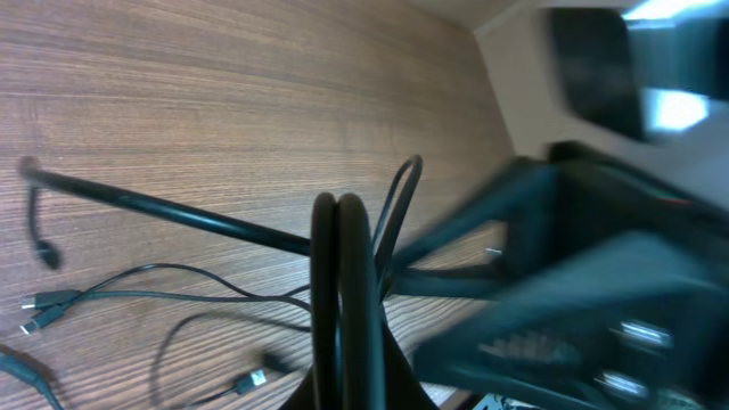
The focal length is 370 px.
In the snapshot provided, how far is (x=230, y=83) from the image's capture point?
0.431 metres

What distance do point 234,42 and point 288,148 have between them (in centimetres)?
14.5

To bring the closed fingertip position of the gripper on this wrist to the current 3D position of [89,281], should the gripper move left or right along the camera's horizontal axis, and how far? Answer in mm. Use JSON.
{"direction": "left", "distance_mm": 219}

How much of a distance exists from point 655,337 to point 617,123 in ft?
0.211

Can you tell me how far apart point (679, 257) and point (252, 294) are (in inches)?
13.96

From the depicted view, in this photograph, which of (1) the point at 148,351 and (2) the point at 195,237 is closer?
(1) the point at 148,351

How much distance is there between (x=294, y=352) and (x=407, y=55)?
57.1cm

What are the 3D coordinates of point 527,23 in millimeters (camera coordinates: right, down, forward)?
(388, -436, 873)

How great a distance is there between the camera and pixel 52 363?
0.869 ft

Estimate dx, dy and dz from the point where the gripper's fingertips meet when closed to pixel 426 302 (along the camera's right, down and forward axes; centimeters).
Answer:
(9.2, 11.0, 45.6)

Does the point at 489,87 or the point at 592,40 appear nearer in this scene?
the point at 592,40

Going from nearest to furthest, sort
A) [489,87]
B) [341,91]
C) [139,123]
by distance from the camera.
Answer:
[139,123] < [341,91] < [489,87]

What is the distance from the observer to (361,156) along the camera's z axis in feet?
1.794

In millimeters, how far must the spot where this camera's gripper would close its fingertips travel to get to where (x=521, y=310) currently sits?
45

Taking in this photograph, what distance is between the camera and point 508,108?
919 mm

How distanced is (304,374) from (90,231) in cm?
24.3

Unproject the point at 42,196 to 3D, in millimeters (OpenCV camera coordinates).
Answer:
(-254, -8, 287)

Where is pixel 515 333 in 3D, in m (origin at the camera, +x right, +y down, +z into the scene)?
(0.043, 0.037, 0.106)

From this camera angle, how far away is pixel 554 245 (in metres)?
0.148

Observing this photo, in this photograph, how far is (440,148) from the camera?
0.697 m

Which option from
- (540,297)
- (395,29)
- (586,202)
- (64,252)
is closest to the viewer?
(540,297)

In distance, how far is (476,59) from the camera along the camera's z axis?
92.7 cm

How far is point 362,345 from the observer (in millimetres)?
63

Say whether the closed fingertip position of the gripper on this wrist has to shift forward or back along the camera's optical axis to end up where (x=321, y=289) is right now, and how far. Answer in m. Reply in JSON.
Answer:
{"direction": "back", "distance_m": 0.021}

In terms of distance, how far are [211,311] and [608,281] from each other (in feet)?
1.103

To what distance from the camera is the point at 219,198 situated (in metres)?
0.383

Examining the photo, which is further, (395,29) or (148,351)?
(395,29)
